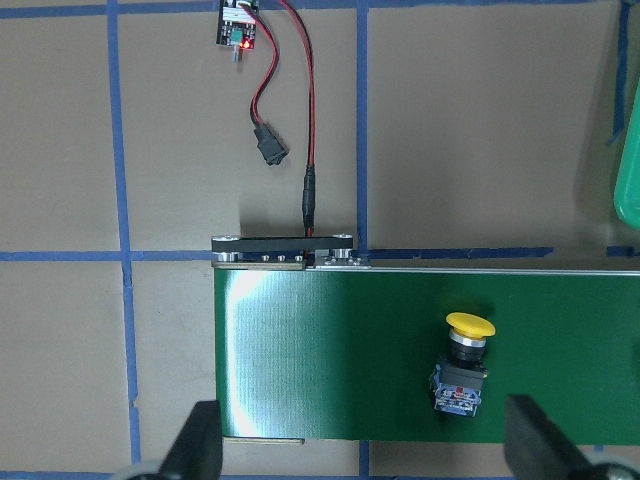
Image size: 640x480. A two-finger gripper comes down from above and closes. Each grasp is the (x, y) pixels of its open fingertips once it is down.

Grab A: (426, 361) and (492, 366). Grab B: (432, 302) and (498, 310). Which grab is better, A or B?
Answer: A

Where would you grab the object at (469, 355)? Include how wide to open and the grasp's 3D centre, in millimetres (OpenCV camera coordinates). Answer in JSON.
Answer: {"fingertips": [[423, 360], [496, 371]], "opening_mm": 61, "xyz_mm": [114, 104, 387]}

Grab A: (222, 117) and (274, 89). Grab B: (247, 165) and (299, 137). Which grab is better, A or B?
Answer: B

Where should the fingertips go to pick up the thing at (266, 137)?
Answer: [[251, 157], [286, 132]]

